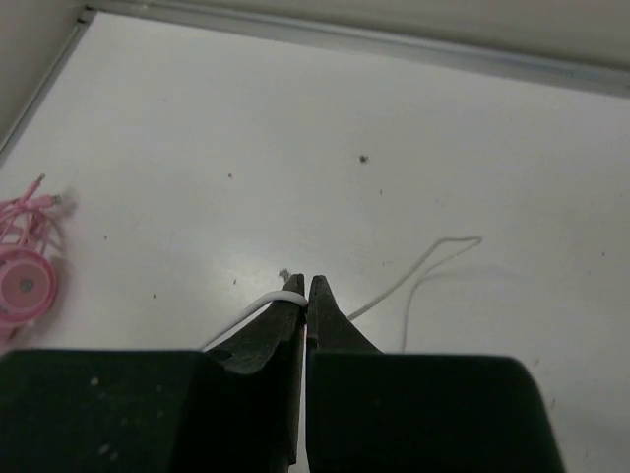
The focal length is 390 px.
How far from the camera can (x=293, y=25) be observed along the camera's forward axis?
56.2 centimetres

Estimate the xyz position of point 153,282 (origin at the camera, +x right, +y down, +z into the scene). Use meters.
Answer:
(-0.217, 0.062, 0.490)

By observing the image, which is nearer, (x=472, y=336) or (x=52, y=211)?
(x=472, y=336)

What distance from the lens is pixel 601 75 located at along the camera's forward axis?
42.2 centimetres

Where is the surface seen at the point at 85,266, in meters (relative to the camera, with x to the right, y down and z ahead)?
(-0.327, 0.045, 0.525)

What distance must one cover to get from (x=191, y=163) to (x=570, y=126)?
463 mm

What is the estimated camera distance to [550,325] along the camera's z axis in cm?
36.2

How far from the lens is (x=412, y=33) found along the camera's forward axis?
19.87 inches

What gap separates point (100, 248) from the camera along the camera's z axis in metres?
0.527

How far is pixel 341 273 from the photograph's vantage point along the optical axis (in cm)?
43.1

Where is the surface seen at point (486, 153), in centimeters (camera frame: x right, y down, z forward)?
(18.1, -8.9, 42.8)

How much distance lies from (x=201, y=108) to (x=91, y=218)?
0.222 m

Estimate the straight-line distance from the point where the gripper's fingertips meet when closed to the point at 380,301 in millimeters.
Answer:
275

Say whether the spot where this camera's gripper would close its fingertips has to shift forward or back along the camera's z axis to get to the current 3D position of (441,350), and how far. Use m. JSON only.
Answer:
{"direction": "forward", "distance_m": 0.232}

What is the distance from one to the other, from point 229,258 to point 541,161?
36.9 centimetres

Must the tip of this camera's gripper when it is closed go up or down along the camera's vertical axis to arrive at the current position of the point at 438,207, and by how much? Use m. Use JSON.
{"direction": "up", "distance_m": 0.048}

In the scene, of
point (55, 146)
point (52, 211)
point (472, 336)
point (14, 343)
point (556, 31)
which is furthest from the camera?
point (55, 146)

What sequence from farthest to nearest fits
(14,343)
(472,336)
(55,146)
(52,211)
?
(55,146) → (52,211) → (14,343) → (472,336)

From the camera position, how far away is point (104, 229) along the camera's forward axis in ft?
1.754

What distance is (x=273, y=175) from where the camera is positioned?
1.610 feet

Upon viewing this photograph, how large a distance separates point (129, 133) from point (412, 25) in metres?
0.432

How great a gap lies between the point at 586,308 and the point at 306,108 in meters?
0.386

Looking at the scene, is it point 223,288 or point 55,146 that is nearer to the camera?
point 223,288

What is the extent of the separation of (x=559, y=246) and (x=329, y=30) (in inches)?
16.15

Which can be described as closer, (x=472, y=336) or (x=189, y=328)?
(x=472, y=336)

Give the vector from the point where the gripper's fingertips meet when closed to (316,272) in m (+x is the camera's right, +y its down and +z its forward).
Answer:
(-0.002, 0.025, 0.289)

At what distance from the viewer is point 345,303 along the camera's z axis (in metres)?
0.419
